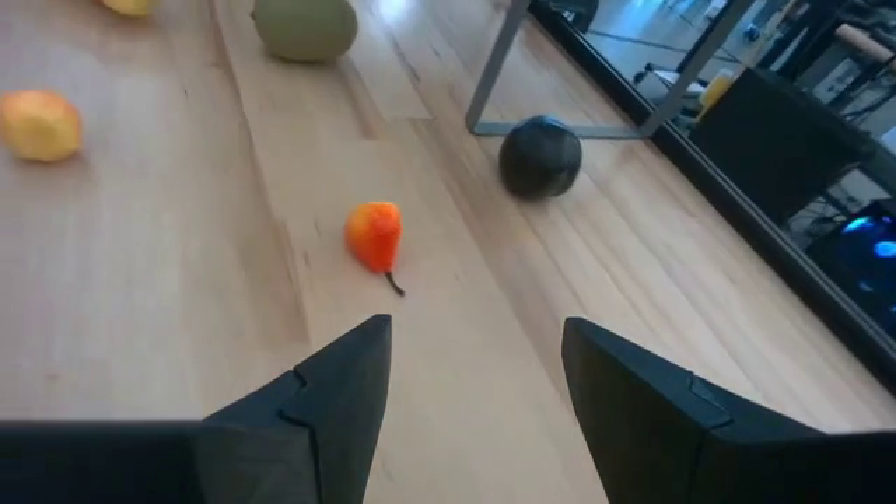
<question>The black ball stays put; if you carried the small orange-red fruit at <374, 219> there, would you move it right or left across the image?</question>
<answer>Right.</answer>
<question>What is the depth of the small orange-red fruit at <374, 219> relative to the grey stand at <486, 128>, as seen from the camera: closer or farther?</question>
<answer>Closer.</answer>
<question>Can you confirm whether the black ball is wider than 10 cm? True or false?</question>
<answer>False.</answer>
